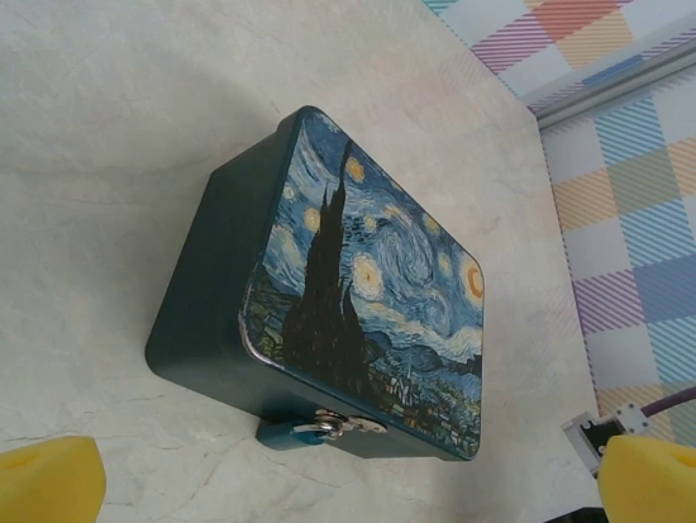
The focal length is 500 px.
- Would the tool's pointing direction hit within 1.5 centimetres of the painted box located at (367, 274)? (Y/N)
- N.
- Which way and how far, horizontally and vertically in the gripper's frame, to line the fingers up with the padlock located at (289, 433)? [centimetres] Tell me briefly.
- It's 2.9 centimetres to the left and 10.5 centimetres down.
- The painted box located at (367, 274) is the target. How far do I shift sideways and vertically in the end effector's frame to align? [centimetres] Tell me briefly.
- It's 0.9 centimetres to the right and 3.1 centimetres down.
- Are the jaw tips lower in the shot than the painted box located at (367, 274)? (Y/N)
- Y.
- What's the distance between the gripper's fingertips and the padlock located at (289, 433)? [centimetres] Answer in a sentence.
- Distance from the claw tips to the padlock located at (289, 433) is estimated at 16.0 centimetres.
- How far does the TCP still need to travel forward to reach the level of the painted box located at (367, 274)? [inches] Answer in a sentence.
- Ignoring sideways offset, the painted box located at (367, 274) is ahead of the fingertips along the tool axis by 5.7 inches.
